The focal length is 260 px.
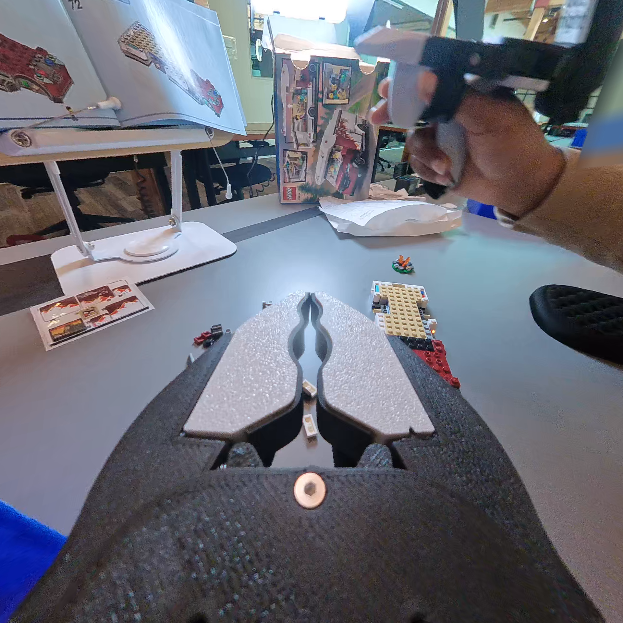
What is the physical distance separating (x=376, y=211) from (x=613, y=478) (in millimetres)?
418

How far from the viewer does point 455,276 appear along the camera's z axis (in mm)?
397

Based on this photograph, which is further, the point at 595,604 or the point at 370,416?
the point at 595,604

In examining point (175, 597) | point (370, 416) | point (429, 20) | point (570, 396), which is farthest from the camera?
point (429, 20)

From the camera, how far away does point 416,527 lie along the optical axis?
0.04 metres

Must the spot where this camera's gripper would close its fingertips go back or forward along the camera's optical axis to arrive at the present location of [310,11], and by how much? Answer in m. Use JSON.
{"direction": "forward", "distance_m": 0.430}

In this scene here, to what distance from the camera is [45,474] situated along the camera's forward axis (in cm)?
16.9

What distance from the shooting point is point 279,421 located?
0.223 ft

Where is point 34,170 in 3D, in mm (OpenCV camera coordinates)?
(-1276, -648, 1204)

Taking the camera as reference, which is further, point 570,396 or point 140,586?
point 570,396

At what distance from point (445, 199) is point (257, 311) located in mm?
804

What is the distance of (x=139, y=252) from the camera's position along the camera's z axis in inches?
14.92

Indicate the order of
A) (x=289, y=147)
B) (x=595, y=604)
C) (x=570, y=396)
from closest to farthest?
(x=595, y=604) < (x=570, y=396) < (x=289, y=147)

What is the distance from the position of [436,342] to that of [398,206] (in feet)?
1.05

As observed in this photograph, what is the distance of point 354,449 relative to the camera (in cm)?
7.1

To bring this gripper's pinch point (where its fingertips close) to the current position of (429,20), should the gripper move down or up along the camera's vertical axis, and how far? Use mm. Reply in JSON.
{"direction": "up", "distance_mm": 4839}

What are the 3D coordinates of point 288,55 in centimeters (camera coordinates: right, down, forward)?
(-4.2, -46.3, 47.2)

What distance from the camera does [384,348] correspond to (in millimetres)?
91

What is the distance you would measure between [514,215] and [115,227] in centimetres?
60.1

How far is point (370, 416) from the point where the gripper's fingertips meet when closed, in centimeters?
8.6

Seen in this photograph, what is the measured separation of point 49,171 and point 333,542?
40.7cm

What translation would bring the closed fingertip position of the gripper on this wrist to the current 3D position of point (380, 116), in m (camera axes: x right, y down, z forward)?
(0.066, -0.175, 0.102)

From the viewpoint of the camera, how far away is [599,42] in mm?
176

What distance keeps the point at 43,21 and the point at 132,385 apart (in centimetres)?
31.7

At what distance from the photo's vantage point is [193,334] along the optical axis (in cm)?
27.5

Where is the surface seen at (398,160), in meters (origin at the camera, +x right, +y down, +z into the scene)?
(1.625, -2.807, 4.857)

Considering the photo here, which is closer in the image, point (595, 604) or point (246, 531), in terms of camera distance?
point (246, 531)
